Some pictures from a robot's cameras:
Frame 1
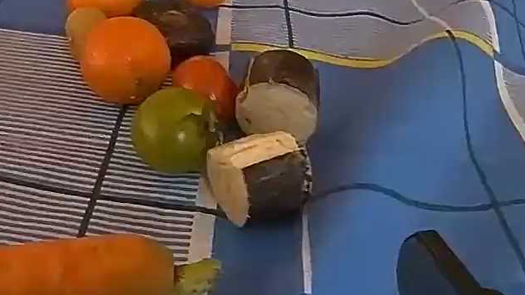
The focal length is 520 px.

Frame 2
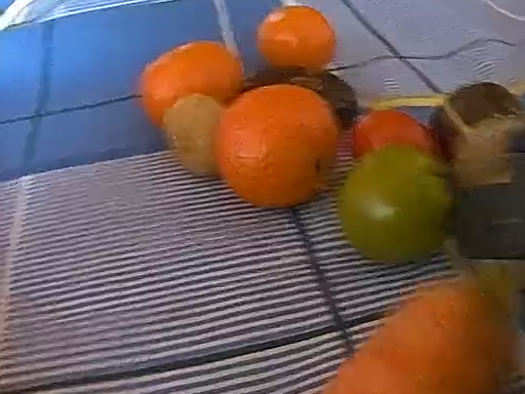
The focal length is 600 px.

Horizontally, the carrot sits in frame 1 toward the left.
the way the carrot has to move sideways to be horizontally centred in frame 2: left.
